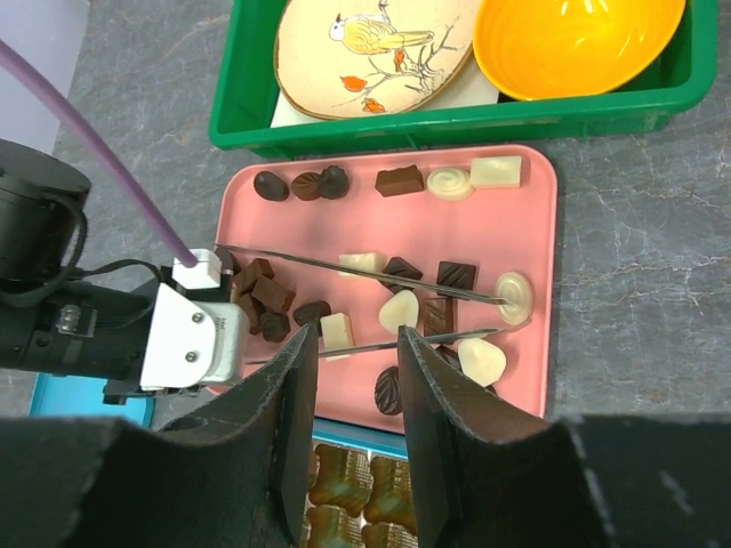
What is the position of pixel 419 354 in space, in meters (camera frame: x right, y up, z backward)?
(0.014, -0.020, -0.115)

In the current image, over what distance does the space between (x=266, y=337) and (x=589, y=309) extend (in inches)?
10.03

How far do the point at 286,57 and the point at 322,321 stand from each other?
0.25m

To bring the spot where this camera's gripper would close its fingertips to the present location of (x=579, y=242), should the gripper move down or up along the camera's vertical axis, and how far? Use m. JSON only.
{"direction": "up", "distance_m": 0.044}

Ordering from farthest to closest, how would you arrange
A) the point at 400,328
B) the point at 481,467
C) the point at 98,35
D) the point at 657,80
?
1. the point at 98,35
2. the point at 657,80
3. the point at 400,328
4. the point at 481,467

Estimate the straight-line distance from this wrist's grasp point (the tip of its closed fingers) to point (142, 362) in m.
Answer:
0.18

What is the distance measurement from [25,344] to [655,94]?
1.212 ft

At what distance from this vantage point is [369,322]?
36.4cm

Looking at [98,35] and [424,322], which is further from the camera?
[98,35]

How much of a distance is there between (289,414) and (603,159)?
0.31m

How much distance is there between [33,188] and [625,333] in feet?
1.13

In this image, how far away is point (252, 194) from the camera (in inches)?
17.38

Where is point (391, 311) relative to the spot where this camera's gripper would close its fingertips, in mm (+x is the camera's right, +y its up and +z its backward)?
(23, -7, -191)

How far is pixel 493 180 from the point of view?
0.33 meters

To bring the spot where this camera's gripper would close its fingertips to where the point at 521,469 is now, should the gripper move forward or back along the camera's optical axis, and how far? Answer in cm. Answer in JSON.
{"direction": "back", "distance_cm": 10.4}

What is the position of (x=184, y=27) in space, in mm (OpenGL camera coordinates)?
(-220, 305, -544)

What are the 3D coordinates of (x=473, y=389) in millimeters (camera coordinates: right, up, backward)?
(23, -24, -92)

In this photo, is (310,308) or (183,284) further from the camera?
(310,308)

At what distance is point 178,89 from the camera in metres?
0.53

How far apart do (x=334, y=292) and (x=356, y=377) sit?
0.07 metres

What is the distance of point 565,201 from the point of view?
319mm

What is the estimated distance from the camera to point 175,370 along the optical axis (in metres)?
0.22

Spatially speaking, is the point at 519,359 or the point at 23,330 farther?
the point at 519,359

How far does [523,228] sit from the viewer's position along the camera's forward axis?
324 mm

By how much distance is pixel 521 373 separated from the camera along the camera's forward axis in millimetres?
306

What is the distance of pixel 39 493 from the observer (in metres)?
0.03

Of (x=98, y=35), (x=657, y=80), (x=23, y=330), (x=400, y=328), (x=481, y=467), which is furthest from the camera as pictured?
(x=98, y=35)
